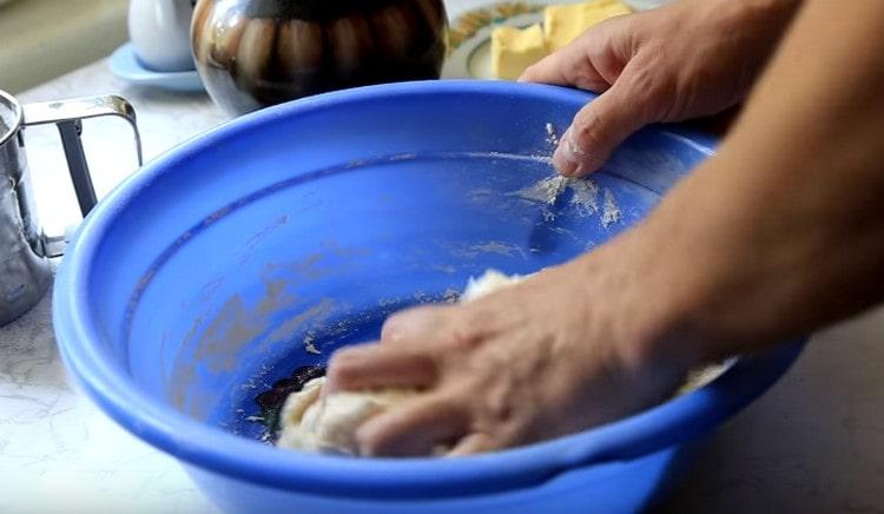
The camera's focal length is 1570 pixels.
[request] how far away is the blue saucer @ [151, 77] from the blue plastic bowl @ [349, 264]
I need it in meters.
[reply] 0.259 m
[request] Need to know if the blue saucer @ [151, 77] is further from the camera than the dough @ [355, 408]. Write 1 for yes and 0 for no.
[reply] 1
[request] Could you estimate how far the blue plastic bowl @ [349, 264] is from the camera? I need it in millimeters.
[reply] 876 mm.
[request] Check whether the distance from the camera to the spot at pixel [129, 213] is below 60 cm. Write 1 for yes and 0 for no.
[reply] 0
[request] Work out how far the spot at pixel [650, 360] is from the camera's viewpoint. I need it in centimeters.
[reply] Somewhere near 60.8 cm.
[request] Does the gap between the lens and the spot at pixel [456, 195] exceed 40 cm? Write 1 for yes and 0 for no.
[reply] 1
